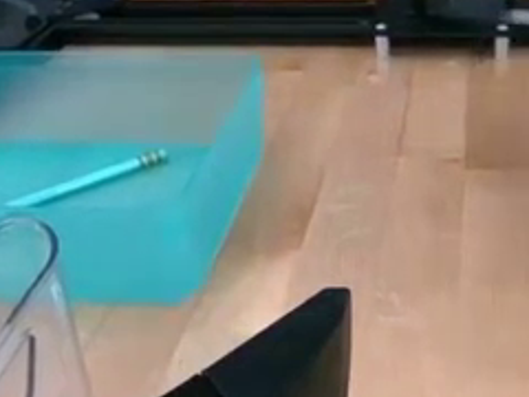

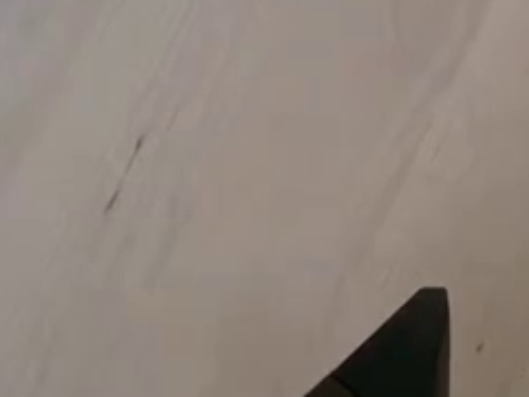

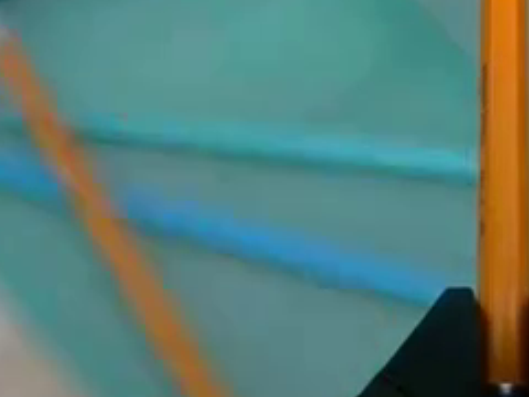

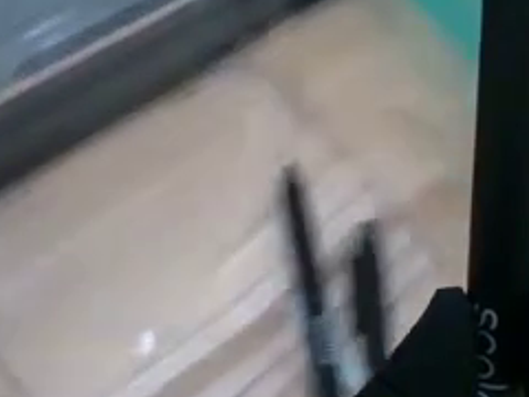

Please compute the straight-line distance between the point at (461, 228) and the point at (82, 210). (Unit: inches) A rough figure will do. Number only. 6
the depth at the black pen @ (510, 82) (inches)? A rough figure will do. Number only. 3
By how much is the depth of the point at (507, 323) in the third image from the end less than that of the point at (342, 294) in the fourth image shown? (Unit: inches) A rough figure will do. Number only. 4
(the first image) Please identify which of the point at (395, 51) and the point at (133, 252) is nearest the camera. point at (133, 252)
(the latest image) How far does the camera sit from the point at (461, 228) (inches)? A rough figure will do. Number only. 11
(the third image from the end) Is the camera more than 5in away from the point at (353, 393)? No
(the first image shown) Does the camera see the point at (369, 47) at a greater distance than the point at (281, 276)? Yes
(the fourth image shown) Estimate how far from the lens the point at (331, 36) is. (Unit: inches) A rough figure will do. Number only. 12
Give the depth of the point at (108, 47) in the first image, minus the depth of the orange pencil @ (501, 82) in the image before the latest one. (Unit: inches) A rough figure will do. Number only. 24
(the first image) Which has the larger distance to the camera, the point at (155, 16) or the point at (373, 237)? point at (155, 16)
